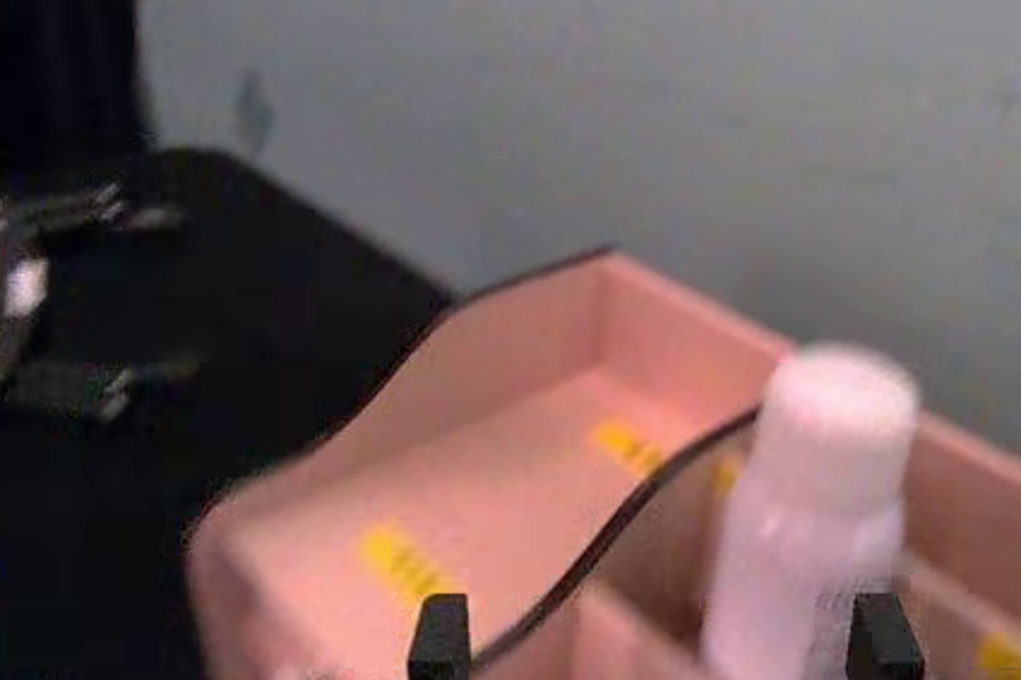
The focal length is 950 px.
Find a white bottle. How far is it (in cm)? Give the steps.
Pixel: (810, 539)
Endpoints: (723, 518), (896, 557)
Size in the image = √((896 - 723)² + (557 - 518)²) = 177 px
Real size ≈ 4.3 cm
Depth = focal length × real size / size in the image = 950 × 4.3 / 177 = 23.1 cm
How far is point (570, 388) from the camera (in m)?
0.40
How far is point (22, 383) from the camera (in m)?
0.32
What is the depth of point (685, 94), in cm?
45.7
